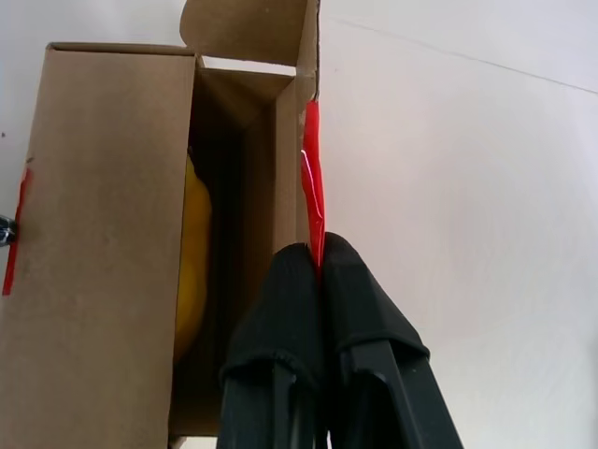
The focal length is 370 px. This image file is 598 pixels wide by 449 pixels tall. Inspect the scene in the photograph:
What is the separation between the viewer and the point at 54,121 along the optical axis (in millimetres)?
124

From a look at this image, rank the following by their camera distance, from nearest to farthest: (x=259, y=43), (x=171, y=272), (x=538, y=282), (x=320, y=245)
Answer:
(x=320, y=245)
(x=171, y=272)
(x=259, y=43)
(x=538, y=282)

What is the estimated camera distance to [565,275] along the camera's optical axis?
0.246m

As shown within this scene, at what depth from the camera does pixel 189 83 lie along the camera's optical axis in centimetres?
13.6

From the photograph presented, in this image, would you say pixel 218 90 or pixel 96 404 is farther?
pixel 218 90

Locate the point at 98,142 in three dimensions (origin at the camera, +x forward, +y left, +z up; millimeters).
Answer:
(122, 66, 27)

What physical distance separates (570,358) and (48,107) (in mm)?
309

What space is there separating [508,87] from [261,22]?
0.222 m

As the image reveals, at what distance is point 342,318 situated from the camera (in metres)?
0.062

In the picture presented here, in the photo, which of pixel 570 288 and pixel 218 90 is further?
pixel 570 288

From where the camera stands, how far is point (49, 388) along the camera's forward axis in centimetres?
9.8

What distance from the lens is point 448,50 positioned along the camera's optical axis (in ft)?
0.935

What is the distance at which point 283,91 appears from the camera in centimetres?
16.7

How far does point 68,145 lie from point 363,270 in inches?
4.23

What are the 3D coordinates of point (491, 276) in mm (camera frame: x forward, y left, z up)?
(241, -130, -35)

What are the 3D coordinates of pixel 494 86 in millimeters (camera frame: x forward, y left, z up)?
(281, -153, 105)

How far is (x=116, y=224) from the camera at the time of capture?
11.6 cm

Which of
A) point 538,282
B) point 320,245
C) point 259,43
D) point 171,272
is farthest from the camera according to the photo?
point 538,282

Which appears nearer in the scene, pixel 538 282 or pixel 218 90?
pixel 218 90

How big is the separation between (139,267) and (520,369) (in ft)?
0.773

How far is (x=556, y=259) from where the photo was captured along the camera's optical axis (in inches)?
9.76

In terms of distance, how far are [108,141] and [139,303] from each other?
5.6 centimetres

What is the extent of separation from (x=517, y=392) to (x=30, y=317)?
25.7cm
